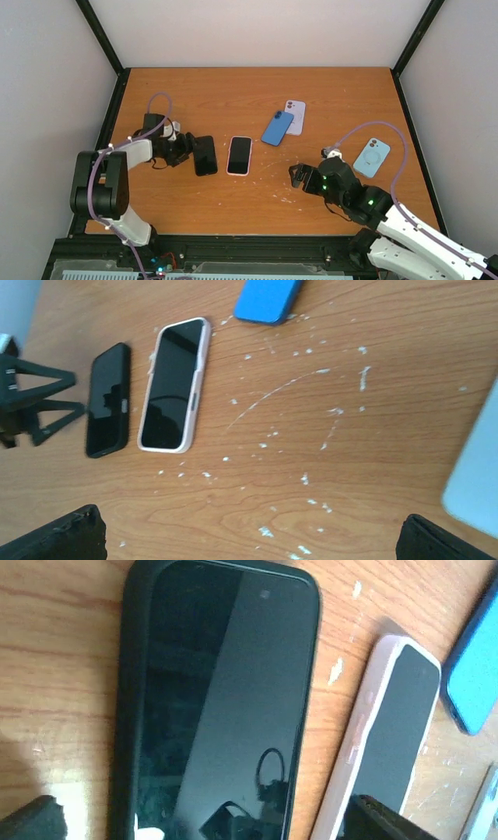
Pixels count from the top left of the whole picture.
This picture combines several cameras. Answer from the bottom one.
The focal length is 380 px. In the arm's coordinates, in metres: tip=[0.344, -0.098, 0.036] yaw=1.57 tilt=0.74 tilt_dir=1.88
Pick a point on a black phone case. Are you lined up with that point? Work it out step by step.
Black phone case: at (130, 738)
Where the gripper would land, going straight down: (161, 791)
Error right in the picture ≈ -0.009 m
Error up in the picture ≈ 0.018 m
Picture right, in the arm's axes = (cos(yaw), sin(yaw)) = (cos(1.57), sin(1.57)) = (0.001, 1.000)
Picture up, in the arm's axes = (-sin(yaw), cos(yaw)) = (-1.000, 0.001)
Move = error right × picture right + error up × picture up = -0.009 × (0.001, 1.000) + 0.018 × (-1.000, 0.001) = (-0.018, -0.009) m
Target = tip + move = (0.344, -0.098) + (-0.018, -0.009) = (0.326, -0.107) m
Distance to move = √((-0.018)² + (-0.009)²) = 0.02012 m
Lined up (within 0.02 m)? 0.02012 ≥ 0.02, so no
